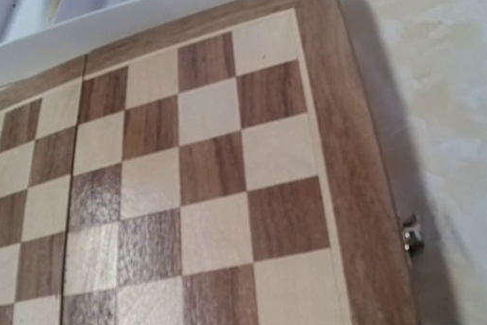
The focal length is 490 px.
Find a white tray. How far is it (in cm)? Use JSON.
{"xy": [13, 28], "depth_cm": 36.4}
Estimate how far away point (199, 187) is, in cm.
20.6
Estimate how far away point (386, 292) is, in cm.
16.2
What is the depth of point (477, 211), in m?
0.185
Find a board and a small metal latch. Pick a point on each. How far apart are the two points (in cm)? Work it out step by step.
Board: pixel (151, 272), depth ≈ 19.7 cm
Small metal latch: pixel (412, 228), depth ≈ 17.7 cm
Difference in the image plane ≈ 10.3 cm
Depth difference = 19.7 - 17.7 = 2.0 cm
Total distance = √(difference in the image plane² + depth difference²) = √(10.3² + 2.0²) = 10.5 cm
